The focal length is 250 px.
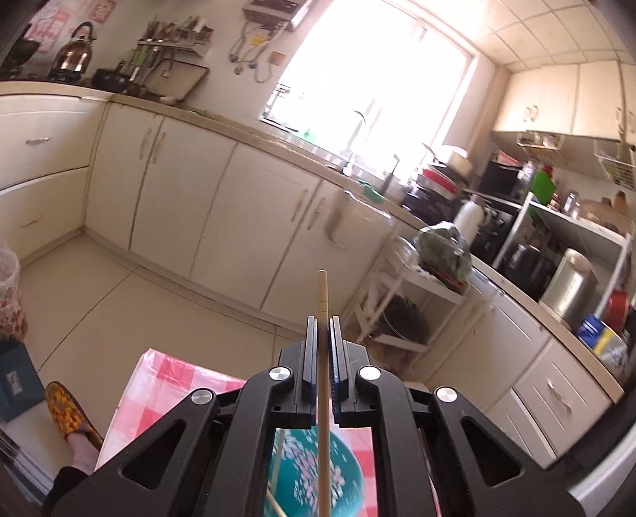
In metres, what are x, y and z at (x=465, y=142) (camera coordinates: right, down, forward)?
(1.021, -0.807, 1.386)

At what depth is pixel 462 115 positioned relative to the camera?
131.7 centimetres

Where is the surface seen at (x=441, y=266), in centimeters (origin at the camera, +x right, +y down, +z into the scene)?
(44.9, 2.7, 83.2)

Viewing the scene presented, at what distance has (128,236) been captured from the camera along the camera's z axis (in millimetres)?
963

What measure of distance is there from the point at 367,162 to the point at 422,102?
0.617 meters

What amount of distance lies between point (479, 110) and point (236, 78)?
1656mm

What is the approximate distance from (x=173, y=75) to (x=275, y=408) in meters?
1.727

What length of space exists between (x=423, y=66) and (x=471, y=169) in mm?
810

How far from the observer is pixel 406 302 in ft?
3.565

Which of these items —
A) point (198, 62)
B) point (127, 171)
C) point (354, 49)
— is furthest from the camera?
point (354, 49)

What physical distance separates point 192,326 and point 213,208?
0.505m

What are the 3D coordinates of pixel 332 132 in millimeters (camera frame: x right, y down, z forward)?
(88, -772, 1403)

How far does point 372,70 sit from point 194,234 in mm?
1446

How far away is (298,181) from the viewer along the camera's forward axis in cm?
94.0

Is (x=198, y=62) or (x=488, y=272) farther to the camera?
(x=198, y=62)

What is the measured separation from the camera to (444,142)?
4.566 feet

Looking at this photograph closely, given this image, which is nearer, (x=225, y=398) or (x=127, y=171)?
(x=225, y=398)

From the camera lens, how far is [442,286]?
858mm

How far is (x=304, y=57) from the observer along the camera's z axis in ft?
3.935

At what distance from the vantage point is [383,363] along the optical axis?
3.311 feet

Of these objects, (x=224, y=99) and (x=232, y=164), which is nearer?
(x=232, y=164)

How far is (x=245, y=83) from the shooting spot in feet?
3.905

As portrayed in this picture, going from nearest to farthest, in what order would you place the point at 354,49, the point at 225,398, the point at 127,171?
1. the point at 225,398
2. the point at 127,171
3. the point at 354,49
